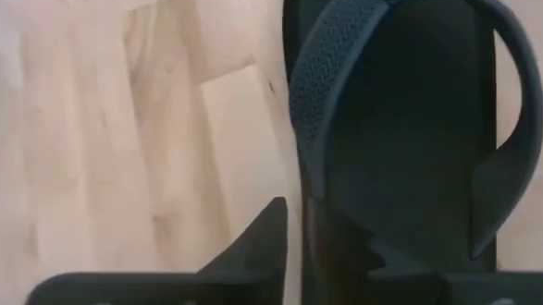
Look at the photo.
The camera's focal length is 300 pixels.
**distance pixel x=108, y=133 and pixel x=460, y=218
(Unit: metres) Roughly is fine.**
0.22 m.

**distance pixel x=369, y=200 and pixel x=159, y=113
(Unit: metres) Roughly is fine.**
0.15 m.

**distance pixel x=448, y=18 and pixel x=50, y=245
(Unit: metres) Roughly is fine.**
0.29 m.

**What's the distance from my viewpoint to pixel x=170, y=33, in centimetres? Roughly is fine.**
22 cm.

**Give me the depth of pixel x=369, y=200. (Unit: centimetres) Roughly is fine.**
16 cm.

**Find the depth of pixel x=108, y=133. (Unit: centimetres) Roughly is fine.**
21 cm.

